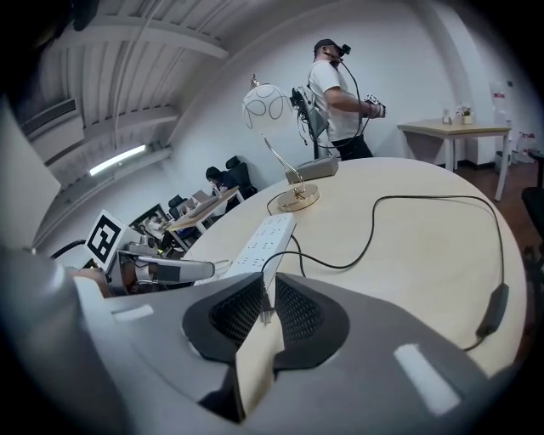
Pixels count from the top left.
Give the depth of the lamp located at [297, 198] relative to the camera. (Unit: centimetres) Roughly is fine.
About 40 centimetres.
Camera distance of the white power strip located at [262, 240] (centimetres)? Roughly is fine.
About 27 centimetres.
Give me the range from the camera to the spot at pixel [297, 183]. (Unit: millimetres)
About 607 millimetres.
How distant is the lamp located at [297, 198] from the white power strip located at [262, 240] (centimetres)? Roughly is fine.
About 19 centimetres.
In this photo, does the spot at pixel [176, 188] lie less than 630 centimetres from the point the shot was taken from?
Yes.
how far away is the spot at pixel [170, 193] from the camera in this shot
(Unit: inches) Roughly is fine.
About 126 inches.
